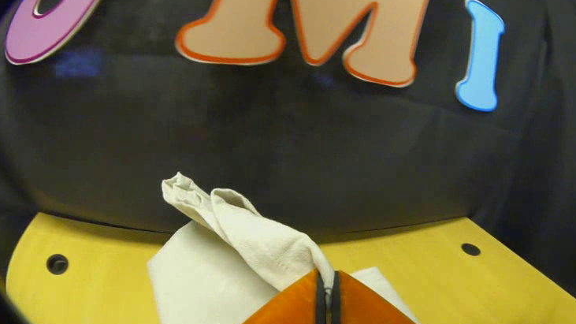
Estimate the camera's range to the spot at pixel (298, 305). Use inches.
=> The depth is 3.8 in.
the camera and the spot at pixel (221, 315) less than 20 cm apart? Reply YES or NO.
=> YES
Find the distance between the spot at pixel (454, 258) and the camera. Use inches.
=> Maybe 15.8 in.
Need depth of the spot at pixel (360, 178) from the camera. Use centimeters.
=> The spot at pixel (360, 178) sits about 38.8 cm away.
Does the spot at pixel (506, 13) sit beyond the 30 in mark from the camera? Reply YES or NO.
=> NO
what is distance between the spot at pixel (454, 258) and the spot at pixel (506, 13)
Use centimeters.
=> Somewhere around 67.0 cm.
